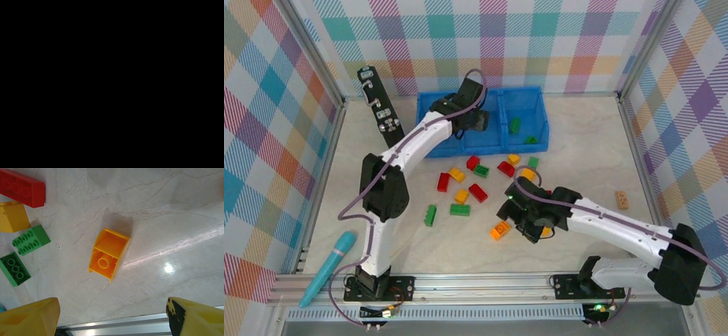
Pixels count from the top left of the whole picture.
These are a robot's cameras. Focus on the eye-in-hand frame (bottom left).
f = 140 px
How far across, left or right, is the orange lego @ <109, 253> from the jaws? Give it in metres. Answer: 0.003m to the left
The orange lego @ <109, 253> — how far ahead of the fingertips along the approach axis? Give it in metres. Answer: about 0.061m
